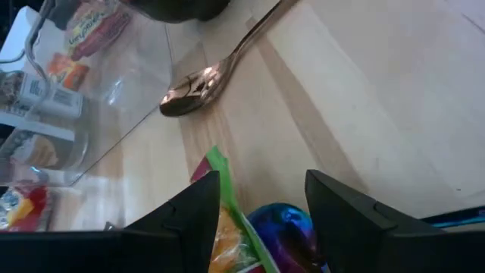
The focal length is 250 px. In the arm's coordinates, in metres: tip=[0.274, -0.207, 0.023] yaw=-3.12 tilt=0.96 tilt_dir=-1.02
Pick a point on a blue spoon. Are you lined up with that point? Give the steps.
Blue spoon: at (284, 223)
Going straight down, the gripper lands at: (298, 194)
Offset right in the image ≈ 0.000 m
Offset up in the image ≈ -0.016 m
Image right, in the arm's axes = (cos(yaw), sin(yaw)) = (cos(-3.12), sin(-3.12)) = (-1.000, -0.022)
Image up, in the arm's axes = (-sin(yaw), cos(yaw)) = (0.022, -1.000)
Move = offset right * image right + offset up * image up = 0.000 * (-1.000, -0.022) + (-0.016) * (0.022, -1.000) = (0.000, 0.016) m
New position = tip + move = (0.274, -0.207) + (0.000, 0.016) = (0.274, -0.191) m
Length of the move = sqrt(0.000^2 + 0.016^2) = 0.016 m
Lined up (within 0.02 m)? 0.016 < 0.02, so yes
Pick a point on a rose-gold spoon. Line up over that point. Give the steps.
Rose-gold spoon: at (192, 86)
Going straight down, the gripper lands at: (298, 194)
Offset right in the image ≈ -0.067 m
Offset up in the image ≈ 0.086 m
Image right, in the arm's axes = (cos(yaw), sin(yaw)) = (cos(-3.12), sin(-3.12)) = (-1.000, -0.022)
Image up, in the arm's axes = (-sin(yaw), cos(yaw)) = (0.022, -1.000)
Move = offset right * image right + offset up * image up = -0.067 * (-1.000, -0.022) + 0.086 * (0.022, -1.000) = (0.069, -0.085) m
New position = tip + move = (0.274, -0.207) + (0.069, -0.085) = (0.343, -0.292) m
Length of the move = sqrt(0.069^2 + (-0.085)^2) = 0.109 m
Lined up to begin with (within 0.02 m)? 0.109 >= 0.02, so no
